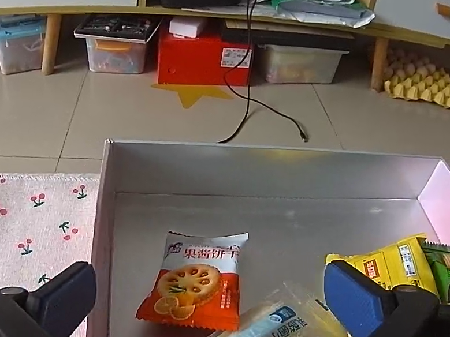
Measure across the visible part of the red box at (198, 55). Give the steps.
True size ≈ 22.3 cm
Endpoints: (158, 54), (251, 57)
Apparent size = √((251 - 158)² + (57 - 54)²) = 93 px
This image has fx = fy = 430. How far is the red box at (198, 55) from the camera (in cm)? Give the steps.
Depth = focal length · true size / apparent size = 430 · 22.3 / 93 = 103.1 cm
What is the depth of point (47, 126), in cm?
88.3
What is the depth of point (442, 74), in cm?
122.6
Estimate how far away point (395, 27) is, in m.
0.976
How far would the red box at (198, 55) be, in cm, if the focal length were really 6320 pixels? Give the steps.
Depth = focal length · true size / apparent size = 6320 · 22.3 / 93 = 1515.4 cm
